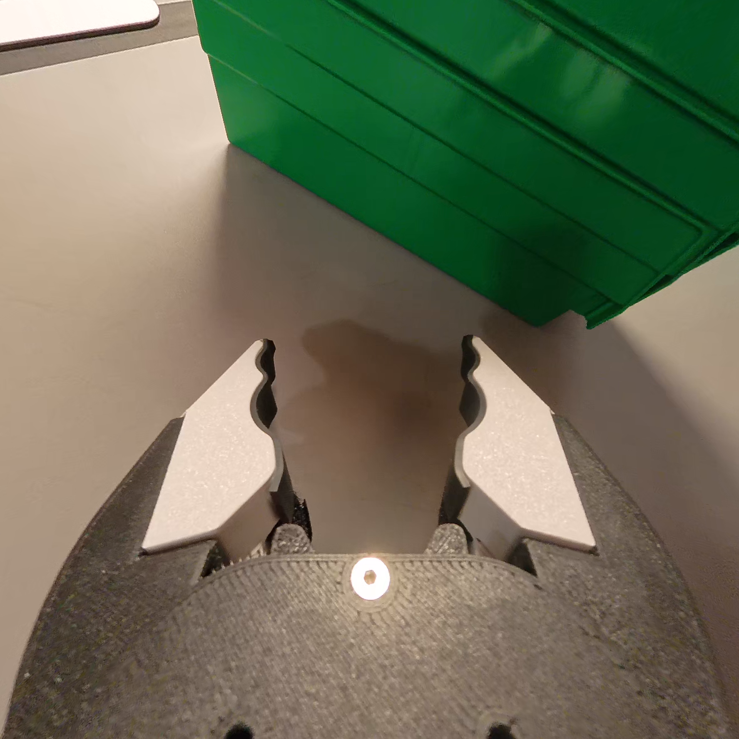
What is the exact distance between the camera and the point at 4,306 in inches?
5.61

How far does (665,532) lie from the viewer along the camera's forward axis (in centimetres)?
18.7

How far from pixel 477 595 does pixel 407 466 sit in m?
0.115

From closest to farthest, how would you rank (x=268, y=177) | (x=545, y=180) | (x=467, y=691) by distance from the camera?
(x=467, y=691), (x=545, y=180), (x=268, y=177)

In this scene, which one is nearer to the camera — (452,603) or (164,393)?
(452,603)

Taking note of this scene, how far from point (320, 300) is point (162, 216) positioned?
0.106m

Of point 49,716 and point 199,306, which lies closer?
point 49,716

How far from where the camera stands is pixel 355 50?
14.2 cm

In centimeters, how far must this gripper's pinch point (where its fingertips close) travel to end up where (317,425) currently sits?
5.3

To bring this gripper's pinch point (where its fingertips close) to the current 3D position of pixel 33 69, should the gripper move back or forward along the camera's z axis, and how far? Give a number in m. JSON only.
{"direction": "forward", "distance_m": 0.053}

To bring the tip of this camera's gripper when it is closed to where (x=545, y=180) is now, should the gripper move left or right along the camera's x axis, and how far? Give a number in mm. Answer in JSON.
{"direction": "right", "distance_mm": 82}

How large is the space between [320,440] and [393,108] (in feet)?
0.553

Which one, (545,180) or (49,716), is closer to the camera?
(49,716)

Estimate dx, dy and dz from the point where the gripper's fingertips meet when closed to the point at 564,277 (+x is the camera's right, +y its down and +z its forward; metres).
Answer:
(0.112, -0.037, 0.025)

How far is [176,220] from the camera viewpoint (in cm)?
18.7

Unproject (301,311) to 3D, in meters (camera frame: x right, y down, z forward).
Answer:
(-0.040, -0.035, 0.184)

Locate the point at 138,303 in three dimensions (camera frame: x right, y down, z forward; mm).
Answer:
(-119, -34, 160)

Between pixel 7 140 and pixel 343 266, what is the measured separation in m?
0.202

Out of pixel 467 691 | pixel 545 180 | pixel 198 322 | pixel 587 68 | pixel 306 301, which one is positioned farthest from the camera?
pixel 306 301

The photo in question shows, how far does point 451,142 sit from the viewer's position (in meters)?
0.152

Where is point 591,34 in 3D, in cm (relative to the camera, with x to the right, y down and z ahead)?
(7.7, -11.6, 10.7)

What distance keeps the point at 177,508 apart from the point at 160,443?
2.2cm

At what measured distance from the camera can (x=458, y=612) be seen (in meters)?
0.047

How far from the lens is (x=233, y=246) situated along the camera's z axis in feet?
0.623

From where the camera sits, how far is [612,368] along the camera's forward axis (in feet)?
0.768

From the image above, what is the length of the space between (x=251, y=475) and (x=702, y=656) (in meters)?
0.082

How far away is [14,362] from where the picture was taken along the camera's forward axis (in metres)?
0.135
